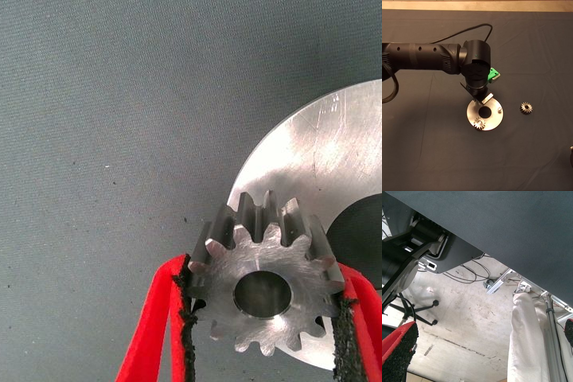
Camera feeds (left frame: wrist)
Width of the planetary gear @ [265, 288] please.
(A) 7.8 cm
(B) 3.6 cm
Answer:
B
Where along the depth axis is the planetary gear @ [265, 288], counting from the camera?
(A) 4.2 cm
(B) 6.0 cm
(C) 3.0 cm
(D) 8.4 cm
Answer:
D
